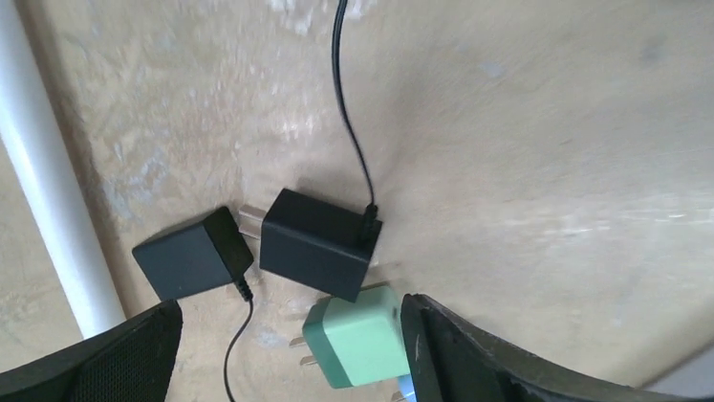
Relative to the TCP, is the green adapter @ 357,335 off to the right? Reply YES or NO.
YES

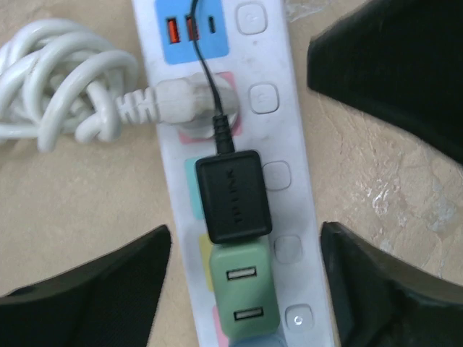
Relative to the TCP, is the white plug @ 188,101 off to the right? Reply YES or NO.
NO

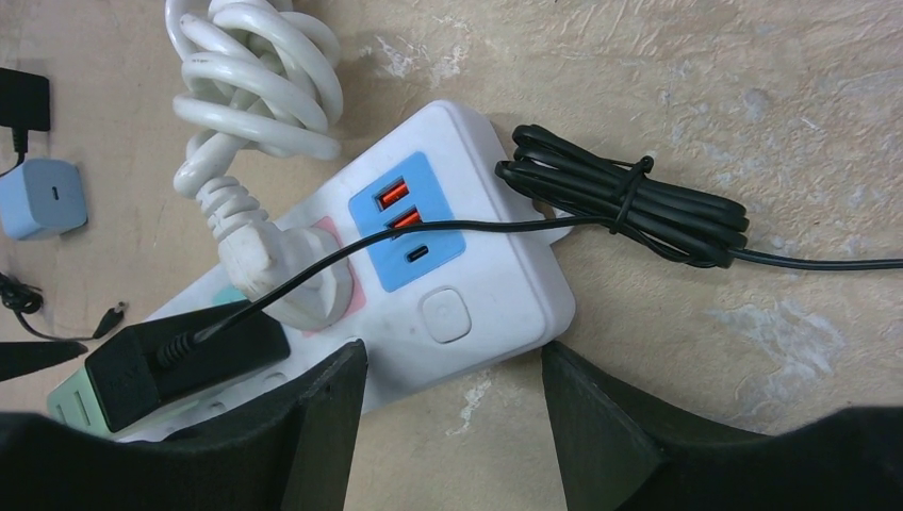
Relative to the TCP, is the white plug @ 319,296 off to the right? Reply YES or NO.
NO

